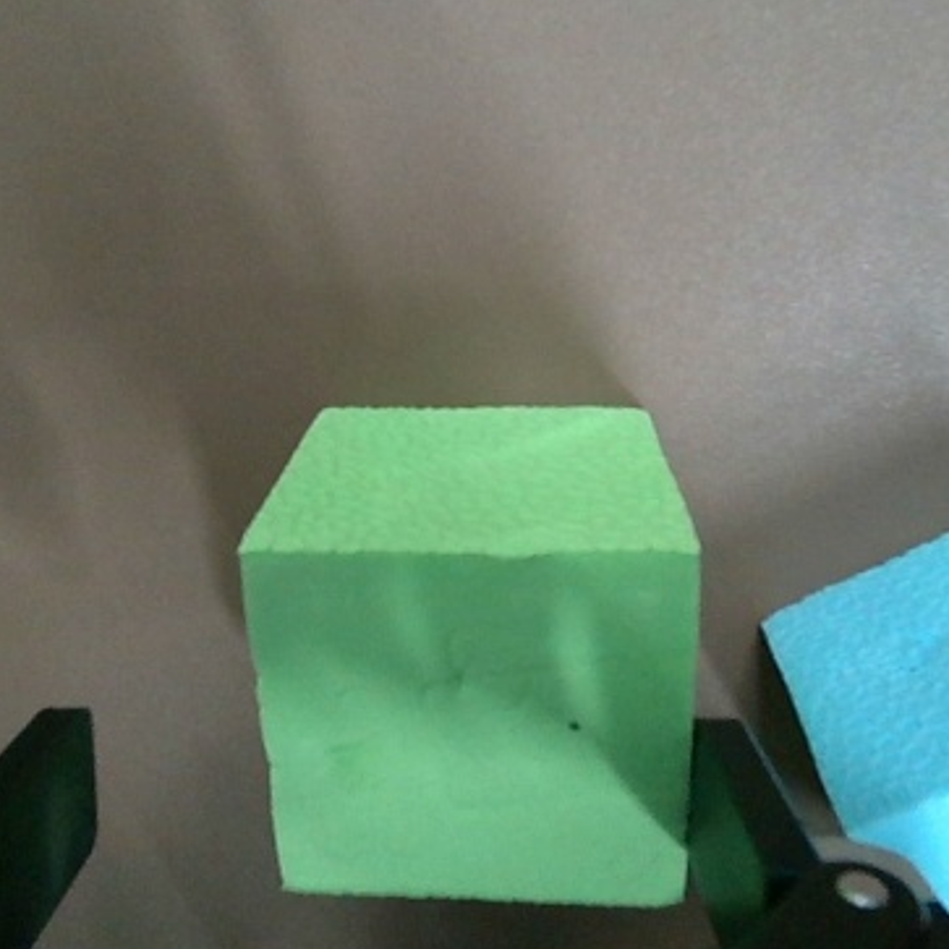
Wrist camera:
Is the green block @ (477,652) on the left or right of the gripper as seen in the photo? right
